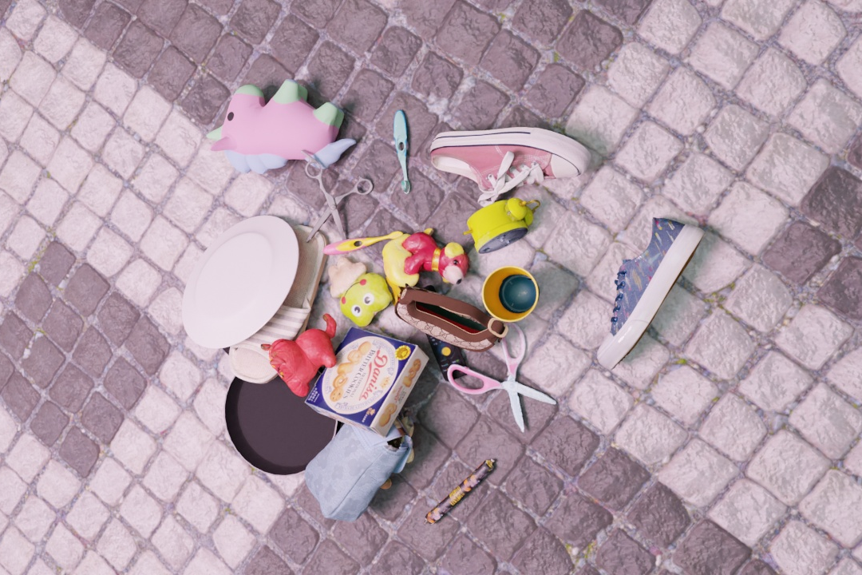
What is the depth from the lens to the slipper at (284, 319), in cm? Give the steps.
Opposite edges: (322, 233), (244, 381)
True size across the view: about 27.0 cm
Size in the image = sqrt((322 - 244)^2 + (381 - 233)^2) = 167 px
Focal length: about 730 px
Distance from the camera = focal length * true size / size in the image = 730 * 27.0 / 167 = 118.0 cm
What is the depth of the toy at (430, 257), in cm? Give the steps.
Opposite edges: (383, 261), (467, 256)
True size across the view: about 13.1 cm
Size in the image = sqrt((467 - 383)^2 + (261 - 256)^2) = 84 px
Distance from the camera = focal length * true size / size in the image = 730 * 13.1 / 84 = 113.8 cm
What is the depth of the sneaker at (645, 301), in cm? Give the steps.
Opposite edges: (687, 224), (599, 364)
True size across the view: about 23.5 cm
Size in the image = sqrt((687 - 599)^2 + (364 - 224)^2) = 165 px
Distance from the camera = focal length * true size / size in the image = 730 * 23.5 / 165 = 104.0 cm
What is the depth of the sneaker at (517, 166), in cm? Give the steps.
Opposite edges: (432, 165), (590, 156)
True size across the view: about 23.3 cm
Size in the image = sqrt((590 - 432)^2 + (165 - 156)^2) = 158 px
Distance from the camera = focal length * true size / size in the image = 730 * 23.3 / 158 = 107.7 cm
